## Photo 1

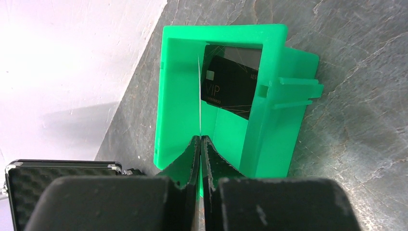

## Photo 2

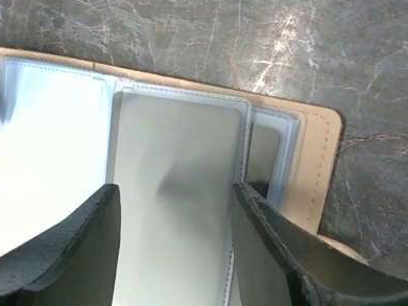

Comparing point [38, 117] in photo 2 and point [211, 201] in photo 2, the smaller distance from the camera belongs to point [211, 201] in photo 2.
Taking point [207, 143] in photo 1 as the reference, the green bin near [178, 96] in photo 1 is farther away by 3.3 inches.
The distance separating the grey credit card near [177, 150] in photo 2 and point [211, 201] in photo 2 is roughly 0.9 inches.
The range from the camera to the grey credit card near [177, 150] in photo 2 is 6.5 inches.
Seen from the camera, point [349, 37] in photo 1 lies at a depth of 5.8 inches.
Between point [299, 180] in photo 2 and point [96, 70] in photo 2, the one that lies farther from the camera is point [96, 70] in photo 2.
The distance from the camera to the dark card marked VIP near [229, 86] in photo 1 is 7.3 inches.
